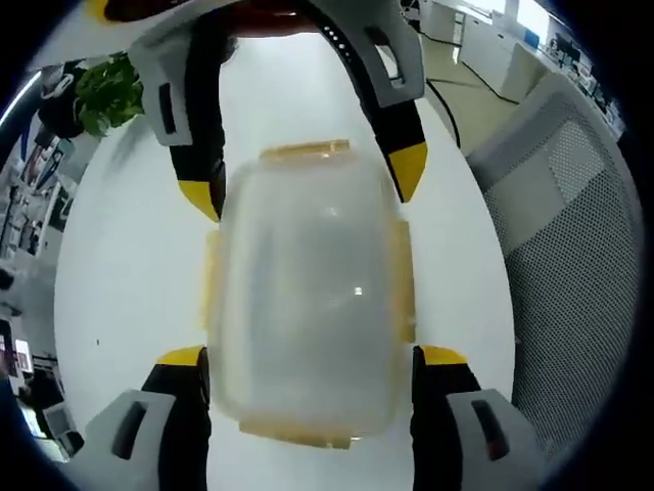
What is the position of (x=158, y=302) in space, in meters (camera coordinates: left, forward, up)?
(0.193, 0.200, -0.065)

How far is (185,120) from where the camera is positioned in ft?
0.231

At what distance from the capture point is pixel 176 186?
0.247m

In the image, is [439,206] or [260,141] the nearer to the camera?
[439,206]

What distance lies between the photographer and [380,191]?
17.3cm

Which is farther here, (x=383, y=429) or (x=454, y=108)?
(x=454, y=108)

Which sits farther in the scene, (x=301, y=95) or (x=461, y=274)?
(x=301, y=95)

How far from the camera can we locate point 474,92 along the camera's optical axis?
4.185ft

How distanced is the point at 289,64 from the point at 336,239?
15.11 inches

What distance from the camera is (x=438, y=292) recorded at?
0.161 m

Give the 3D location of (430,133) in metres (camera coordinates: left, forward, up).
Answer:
(-0.132, 0.210, 0.137)

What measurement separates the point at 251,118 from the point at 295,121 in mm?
74

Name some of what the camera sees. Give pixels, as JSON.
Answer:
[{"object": "clear plastic container", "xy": [307, 297]}, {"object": "grey mesh chair", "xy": [572, 256]}, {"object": "green plant", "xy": [107, 92]}]

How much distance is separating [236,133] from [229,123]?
0.038 metres

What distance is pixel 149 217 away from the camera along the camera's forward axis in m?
0.243

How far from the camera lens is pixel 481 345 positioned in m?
0.138

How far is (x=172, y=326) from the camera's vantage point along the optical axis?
0.618ft

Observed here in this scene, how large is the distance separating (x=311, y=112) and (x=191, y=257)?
23.1cm
